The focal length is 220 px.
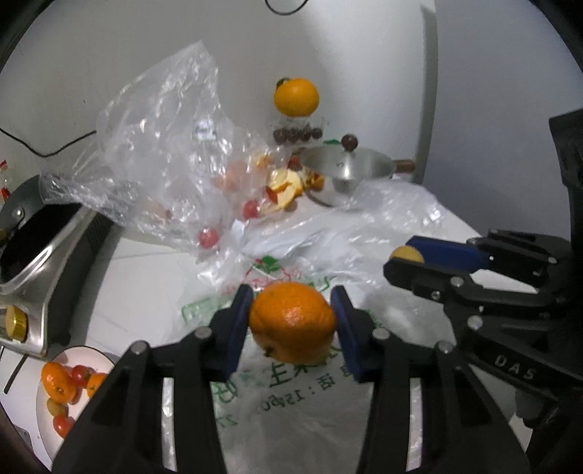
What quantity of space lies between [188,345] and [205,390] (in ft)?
0.068

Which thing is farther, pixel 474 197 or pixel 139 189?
pixel 474 197

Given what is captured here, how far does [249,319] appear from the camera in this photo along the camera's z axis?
0.102 meters

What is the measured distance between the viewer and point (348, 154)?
0.343 meters

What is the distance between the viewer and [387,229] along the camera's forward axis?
0.681ft

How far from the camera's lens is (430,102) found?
2.053 ft

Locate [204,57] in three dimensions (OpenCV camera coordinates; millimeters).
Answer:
(-115, -239, 212)

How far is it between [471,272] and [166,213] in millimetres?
334

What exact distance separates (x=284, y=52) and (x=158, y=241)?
51.2 cm

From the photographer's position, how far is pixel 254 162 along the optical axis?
1.004 ft

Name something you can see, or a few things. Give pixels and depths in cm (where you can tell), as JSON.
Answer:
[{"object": "fruit", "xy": [406, 252], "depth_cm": 12.8}, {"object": "white plate", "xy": [47, 430]}, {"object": "printed plastic bag", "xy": [277, 394], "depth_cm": 14.8}, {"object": "stove", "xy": [40, 252]}, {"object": "clear bag", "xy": [171, 160]}]

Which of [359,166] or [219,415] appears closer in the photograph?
[219,415]

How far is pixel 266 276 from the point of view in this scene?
218mm

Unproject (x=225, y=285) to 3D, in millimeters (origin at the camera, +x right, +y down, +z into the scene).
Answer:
(-64, 49, 209)

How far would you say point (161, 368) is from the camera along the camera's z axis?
61 millimetres

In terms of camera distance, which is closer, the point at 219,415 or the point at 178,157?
the point at 219,415

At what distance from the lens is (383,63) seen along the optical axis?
0.496 metres

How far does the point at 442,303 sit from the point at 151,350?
0.130m
